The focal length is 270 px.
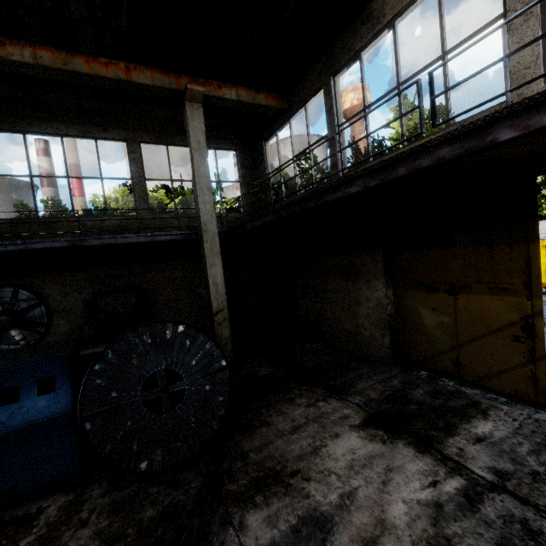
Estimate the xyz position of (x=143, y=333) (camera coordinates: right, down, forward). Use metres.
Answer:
(-1.97, 0.92, 4.17)

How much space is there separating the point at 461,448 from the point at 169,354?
449cm

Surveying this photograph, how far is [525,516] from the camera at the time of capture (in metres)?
2.89

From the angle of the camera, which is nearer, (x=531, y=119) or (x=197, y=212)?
(x=531, y=119)

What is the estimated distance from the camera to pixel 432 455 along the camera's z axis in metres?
3.85

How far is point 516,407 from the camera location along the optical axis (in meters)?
4.67

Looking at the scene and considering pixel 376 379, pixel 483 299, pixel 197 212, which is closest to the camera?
pixel 483 299

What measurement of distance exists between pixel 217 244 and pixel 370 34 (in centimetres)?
616

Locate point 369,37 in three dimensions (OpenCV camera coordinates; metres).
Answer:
(2.17, -5.28, 6.11)

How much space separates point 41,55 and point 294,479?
9.64 metres

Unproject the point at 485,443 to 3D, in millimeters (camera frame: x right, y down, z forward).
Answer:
(3087, 2468, 3959)

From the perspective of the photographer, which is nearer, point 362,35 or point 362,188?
point 362,188

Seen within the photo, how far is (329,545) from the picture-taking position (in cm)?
283

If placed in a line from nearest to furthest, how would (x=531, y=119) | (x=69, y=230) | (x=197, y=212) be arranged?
(x=531, y=119) < (x=197, y=212) < (x=69, y=230)

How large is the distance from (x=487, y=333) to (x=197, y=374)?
5291mm

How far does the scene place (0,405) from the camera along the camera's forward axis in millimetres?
3854

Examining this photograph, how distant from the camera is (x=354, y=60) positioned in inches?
264

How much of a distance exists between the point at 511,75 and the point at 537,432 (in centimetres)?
535

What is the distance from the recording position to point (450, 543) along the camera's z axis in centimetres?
272

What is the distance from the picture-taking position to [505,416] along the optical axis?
4.47 m

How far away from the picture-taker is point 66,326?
28.5 feet

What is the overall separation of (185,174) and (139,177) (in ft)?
239

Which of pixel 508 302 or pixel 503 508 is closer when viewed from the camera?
pixel 503 508
